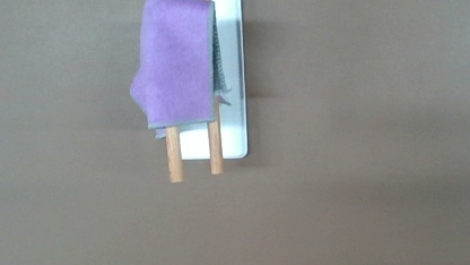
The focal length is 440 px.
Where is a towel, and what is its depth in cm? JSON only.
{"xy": [177, 79], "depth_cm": 44.3}
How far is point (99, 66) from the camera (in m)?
0.578
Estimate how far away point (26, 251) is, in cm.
63.4
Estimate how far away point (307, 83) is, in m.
0.568
